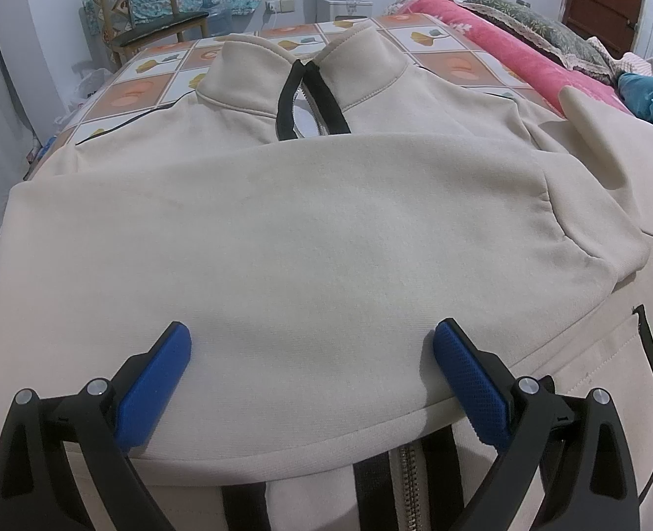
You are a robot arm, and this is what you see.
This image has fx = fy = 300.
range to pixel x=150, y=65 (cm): 29.5
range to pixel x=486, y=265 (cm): 13.5
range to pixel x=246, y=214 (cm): 14.8
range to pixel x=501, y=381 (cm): 7.2
